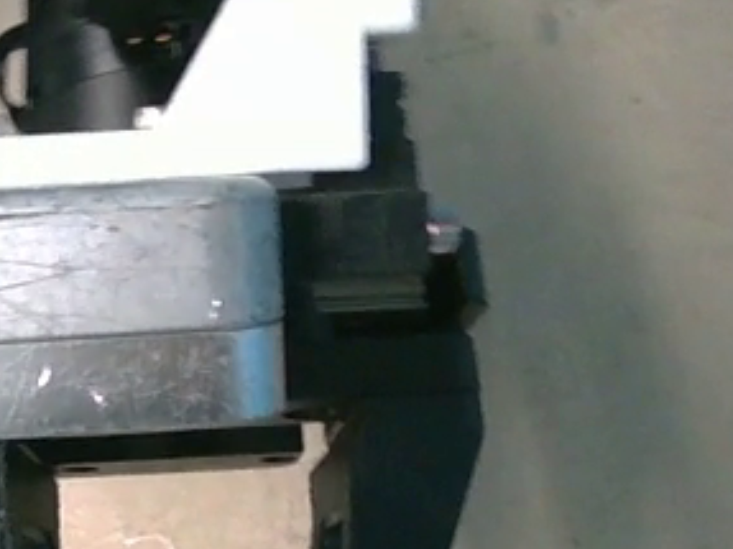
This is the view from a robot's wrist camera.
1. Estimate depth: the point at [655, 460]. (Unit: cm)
35.0 cm
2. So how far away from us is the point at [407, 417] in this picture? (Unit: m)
0.156 m
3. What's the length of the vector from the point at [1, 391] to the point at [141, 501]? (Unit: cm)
26.3 cm
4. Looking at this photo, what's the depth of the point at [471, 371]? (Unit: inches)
6.3 in
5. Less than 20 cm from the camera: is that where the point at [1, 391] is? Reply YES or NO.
YES
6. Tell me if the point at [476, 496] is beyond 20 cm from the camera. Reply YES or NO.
YES
